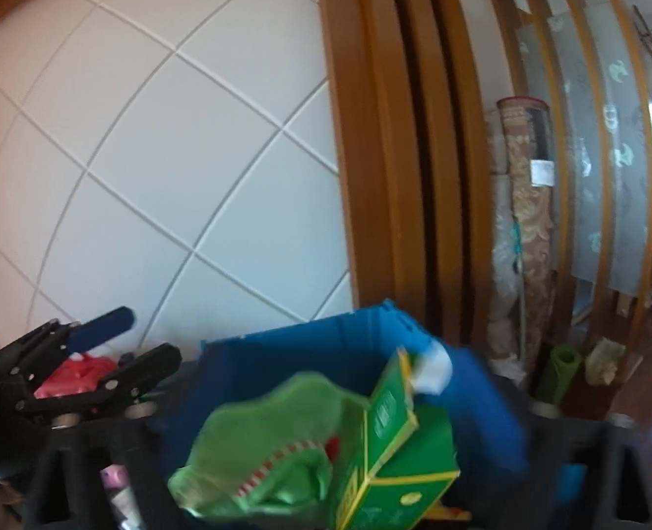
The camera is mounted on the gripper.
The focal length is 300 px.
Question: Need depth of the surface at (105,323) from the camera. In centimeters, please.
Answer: 17.2 cm

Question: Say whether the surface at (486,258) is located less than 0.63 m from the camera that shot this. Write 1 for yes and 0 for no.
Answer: 0

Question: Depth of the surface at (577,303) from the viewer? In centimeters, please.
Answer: 106.9 cm

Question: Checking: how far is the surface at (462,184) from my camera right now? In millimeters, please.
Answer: 859 mm

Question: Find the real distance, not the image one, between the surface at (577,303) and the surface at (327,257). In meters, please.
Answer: 1.213 m

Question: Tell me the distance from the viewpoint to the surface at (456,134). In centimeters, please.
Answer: 81.6 cm

